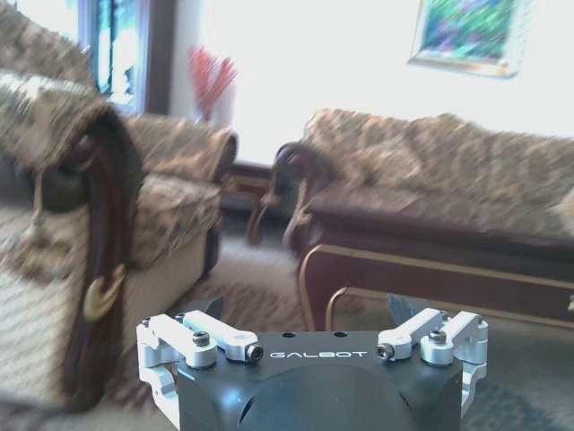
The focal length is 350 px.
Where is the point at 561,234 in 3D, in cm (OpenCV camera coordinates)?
(60.6, 3.2, 77.4)

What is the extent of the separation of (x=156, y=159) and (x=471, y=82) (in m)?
2.398

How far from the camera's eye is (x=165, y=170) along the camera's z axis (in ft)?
4.469

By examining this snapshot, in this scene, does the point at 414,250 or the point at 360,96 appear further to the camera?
the point at 360,96

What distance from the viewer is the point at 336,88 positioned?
2730mm

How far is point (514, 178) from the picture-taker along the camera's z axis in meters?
2.383

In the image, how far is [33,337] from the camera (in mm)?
674

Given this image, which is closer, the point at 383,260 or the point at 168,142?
the point at 383,260

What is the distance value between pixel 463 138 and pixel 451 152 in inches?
4.98

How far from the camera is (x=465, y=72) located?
2622 mm

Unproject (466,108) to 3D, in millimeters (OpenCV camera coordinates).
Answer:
(1360, -851, 2666)

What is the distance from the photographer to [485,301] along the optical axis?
2.640ft

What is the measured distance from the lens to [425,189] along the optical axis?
221.9cm

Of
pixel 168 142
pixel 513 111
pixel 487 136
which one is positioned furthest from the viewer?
pixel 513 111

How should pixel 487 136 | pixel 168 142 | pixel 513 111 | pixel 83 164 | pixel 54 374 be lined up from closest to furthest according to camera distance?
pixel 83 164 < pixel 54 374 < pixel 168 142 < pixel 487 136 < pixel 513 111

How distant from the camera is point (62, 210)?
0.605 meters

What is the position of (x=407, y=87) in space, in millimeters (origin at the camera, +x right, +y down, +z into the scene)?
(913, -1011, 2681)

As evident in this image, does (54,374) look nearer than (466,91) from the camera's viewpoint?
Yes

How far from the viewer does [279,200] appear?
2.089 m

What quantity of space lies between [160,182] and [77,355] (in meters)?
0.585

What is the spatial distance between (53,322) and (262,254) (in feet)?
4.684

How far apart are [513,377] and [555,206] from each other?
5.063 ft

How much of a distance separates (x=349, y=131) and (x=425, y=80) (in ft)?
2.559
